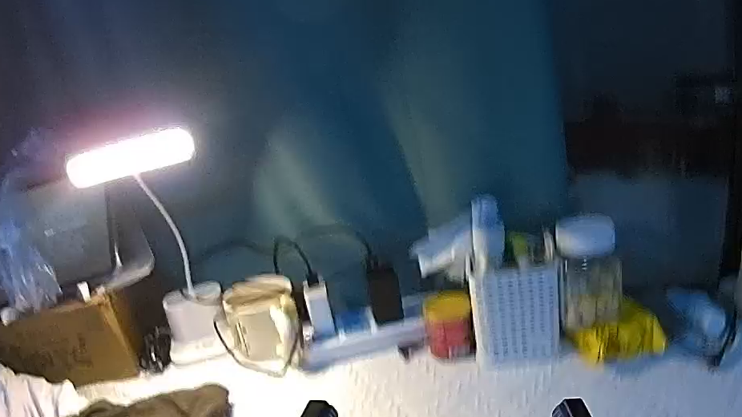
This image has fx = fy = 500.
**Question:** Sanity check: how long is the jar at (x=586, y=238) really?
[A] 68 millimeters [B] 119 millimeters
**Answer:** [B]

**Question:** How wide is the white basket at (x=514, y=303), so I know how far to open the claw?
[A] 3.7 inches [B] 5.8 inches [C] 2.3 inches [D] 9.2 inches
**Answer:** [A]

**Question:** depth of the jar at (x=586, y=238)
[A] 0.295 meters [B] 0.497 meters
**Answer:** [B]

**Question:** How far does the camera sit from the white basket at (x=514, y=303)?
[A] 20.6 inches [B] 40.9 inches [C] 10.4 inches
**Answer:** [A]

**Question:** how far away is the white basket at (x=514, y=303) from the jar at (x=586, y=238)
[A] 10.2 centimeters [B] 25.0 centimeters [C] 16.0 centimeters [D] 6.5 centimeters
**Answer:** [A]

